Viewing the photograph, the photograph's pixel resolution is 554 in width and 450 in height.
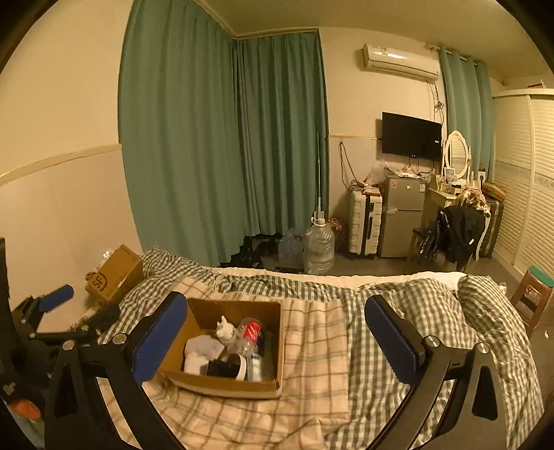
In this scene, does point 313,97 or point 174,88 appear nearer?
point 174,88

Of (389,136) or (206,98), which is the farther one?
(389,136)

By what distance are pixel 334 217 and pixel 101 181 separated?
83.29 inches

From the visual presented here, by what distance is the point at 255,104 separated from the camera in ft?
6.61

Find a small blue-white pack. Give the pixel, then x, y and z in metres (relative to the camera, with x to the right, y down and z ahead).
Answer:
(255, 368), at (-0.038, 0.246, 0.331)

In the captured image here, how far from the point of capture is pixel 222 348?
1.306 feet

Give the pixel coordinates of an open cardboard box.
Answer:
[273,343]

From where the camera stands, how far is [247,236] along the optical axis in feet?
8.15

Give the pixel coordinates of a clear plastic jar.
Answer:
[247, 334]

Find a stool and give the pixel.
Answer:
(533, 298)

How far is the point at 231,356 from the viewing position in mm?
362

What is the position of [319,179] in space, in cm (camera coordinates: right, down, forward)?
(45.8, -56.5, 220.8)

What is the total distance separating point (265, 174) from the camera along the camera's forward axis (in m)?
2.28

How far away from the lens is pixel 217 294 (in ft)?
1.90

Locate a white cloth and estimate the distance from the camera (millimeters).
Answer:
(199, 351), 370 millimeters

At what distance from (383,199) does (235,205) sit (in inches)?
56.89

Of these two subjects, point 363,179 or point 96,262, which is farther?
point 363,179

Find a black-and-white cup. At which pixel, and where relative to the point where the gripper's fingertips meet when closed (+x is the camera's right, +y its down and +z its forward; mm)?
(228, 368), offset (-89, 212, 199)

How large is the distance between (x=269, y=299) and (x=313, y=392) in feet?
0.89

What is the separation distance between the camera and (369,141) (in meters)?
1.90

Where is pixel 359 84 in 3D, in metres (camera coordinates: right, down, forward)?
(0.853, -1.524, 1.697)

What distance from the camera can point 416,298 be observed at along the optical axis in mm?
426

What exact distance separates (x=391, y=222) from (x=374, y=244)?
0.878ft
